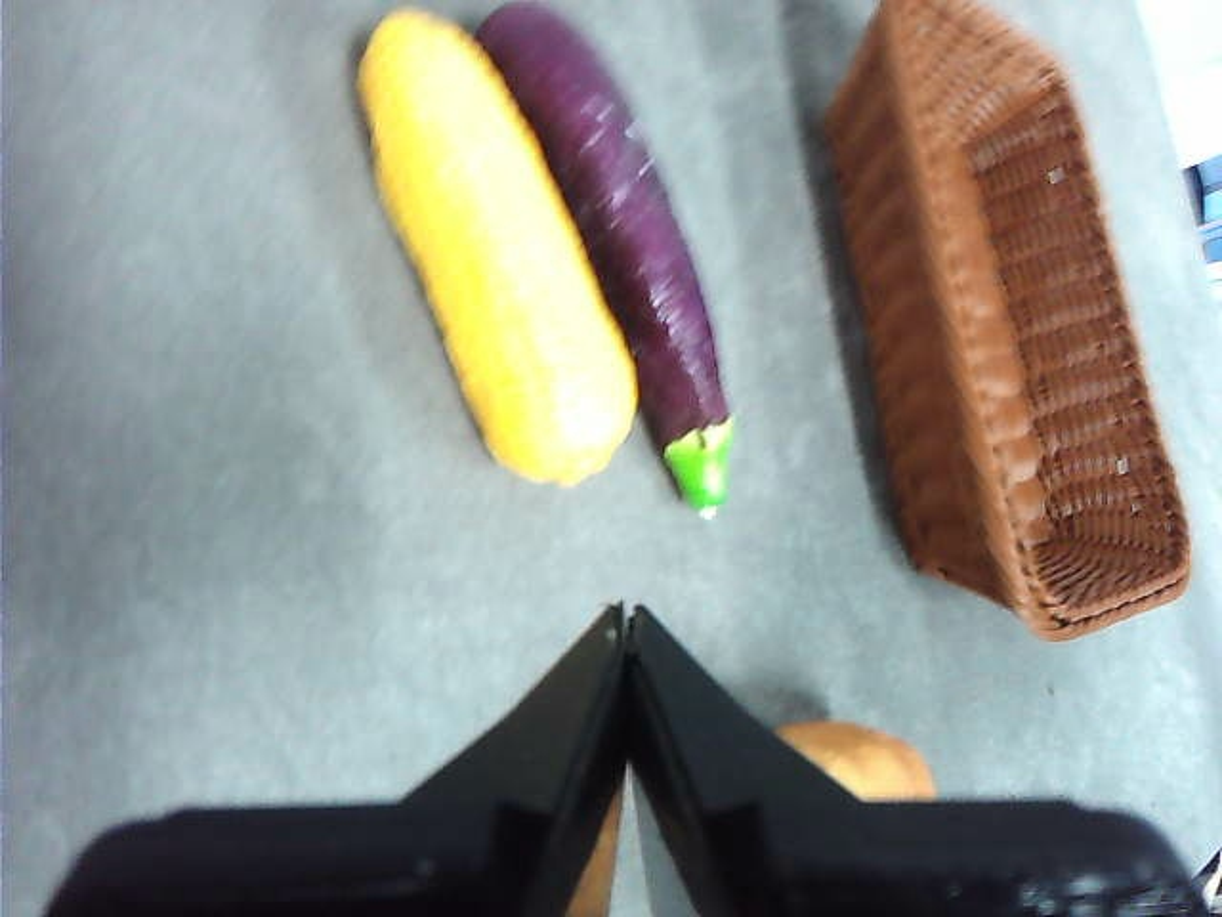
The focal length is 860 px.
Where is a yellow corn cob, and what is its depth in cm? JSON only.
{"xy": [541, 362], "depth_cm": 23.1}
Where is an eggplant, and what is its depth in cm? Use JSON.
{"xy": [579, 115], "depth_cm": 26.0}
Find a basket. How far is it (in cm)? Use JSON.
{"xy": [1033, 478], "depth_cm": 47.0}
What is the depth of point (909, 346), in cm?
37.0
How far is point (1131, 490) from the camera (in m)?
0.454
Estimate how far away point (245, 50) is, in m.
0.234
